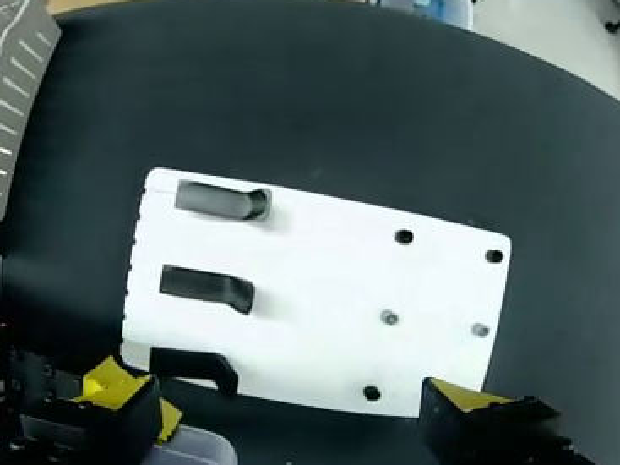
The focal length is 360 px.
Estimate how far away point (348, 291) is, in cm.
25.7
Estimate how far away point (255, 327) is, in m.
0.26
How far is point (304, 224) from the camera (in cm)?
25.9
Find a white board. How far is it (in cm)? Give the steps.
Pixel: (330, 271)
Edge pixels: (293, 404), (331, 197)
Apparent span = sqrt((331 - 293)**2 + (404 - 197)**2) = 210 px
Real span ~ 15.9 cm
Depth = focal length * real span / apparent span = 360 * 15.9 / 210 = 27.3 cm
